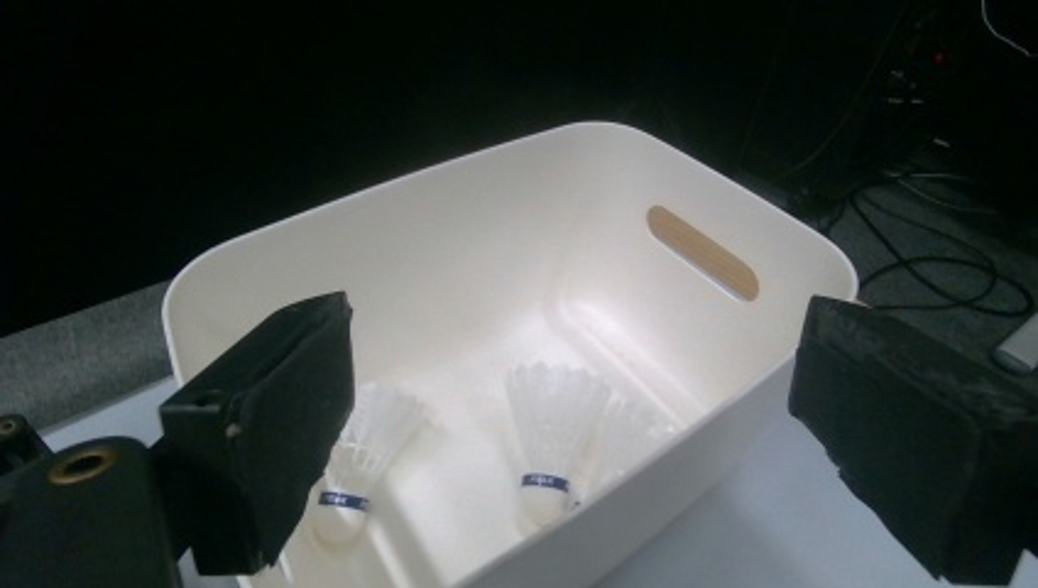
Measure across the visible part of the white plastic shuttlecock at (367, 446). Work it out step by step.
Physical span ~ 9.3 cm
Edges: (323, 537), (396, 390)
Span in the image = sqrt((396 - 323)**2 + (537 - 390)**2) = 164 px
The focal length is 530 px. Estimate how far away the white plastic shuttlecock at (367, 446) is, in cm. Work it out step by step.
Distance from the camera = focal length * physical span / span in the image = 530 * 9.3 / 164 = 30.1 cm
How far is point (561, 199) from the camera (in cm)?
34.4
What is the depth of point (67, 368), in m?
1.131
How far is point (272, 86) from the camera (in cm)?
105.2
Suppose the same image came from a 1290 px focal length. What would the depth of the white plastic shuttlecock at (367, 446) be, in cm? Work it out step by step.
Distance from the camera = focal length * physical span / span in the image = 1290 * 9.3 / 164 = 73.2 cm
